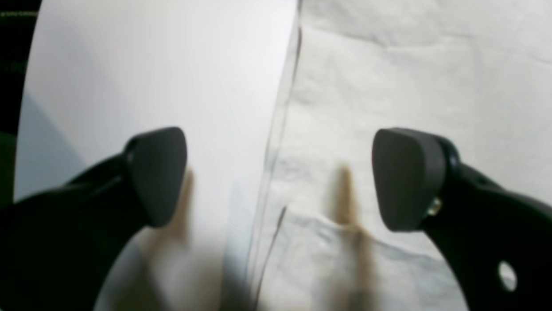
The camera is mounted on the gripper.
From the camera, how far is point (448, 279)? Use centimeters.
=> The distance from the camera to point (448, 279) is 16.3 centimetres.
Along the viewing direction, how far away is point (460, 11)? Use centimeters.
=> In camera coordinates, point (460, 11) has a depth of 15.4 centimetres.
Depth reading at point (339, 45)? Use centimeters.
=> The distance between the lens and point (339, 45) is 16.0 centimetres.
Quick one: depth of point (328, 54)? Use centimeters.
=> The distance between the lens and point (328, 54) is 16.0 centimetres.
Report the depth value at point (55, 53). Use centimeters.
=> Relative to the camera, point (55, 53) sits at a depth of 17.0 centimetres.
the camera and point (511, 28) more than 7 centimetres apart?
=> Yes
